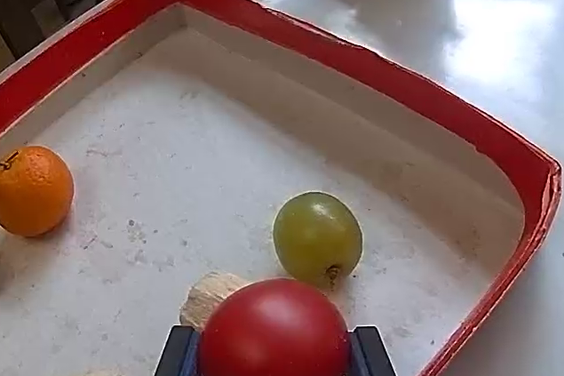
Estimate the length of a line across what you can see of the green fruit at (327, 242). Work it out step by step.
Actual size ≈ 2.7 cm
Endpoints: (273, 221), (361, 256)
Size in pixels = √((361 - 273)² + (256 - 221)²) = 95 px
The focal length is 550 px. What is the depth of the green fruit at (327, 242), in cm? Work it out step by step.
Distance = focal length × actual size / size in pixels = 550 × 2.7 / 95 = 15.6 cm
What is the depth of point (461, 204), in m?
0.173
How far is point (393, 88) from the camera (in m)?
0.182
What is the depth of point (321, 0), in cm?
26.7
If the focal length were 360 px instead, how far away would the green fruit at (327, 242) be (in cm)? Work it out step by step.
Distance = focal length × actual size / size in pixels = 360 × 2.7 / 95 = 10.2 cm
